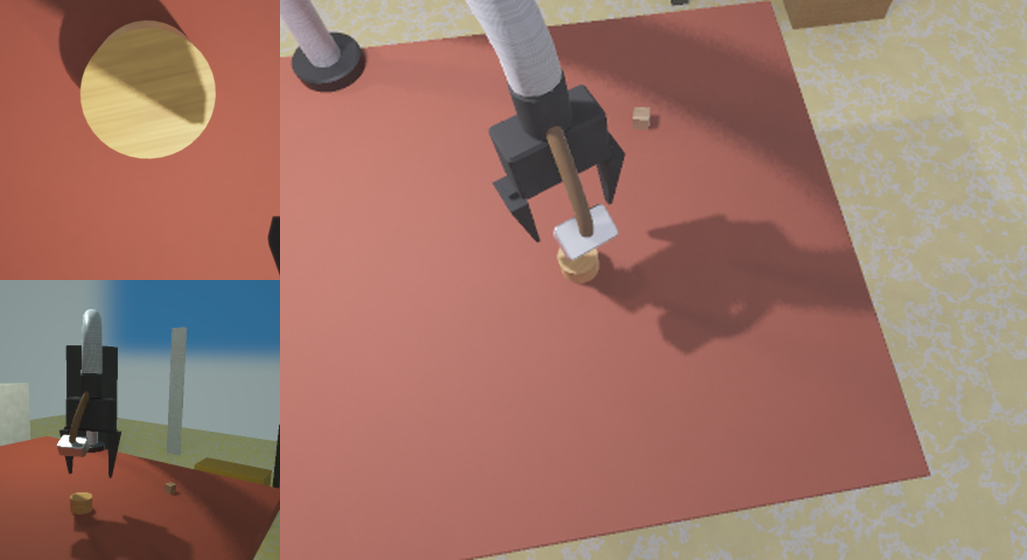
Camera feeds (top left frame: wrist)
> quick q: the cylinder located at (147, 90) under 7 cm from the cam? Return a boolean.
false
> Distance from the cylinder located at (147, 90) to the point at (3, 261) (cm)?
Roughly 13.2 cm in a straight line.
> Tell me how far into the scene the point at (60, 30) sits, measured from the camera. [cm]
The camera is 12.5 cm from the point at (60, 30).
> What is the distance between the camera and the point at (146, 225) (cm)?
I'd say 16.4 cm.
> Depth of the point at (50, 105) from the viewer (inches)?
About 5.4 in.
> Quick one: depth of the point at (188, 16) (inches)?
Looks like 4.8 in.
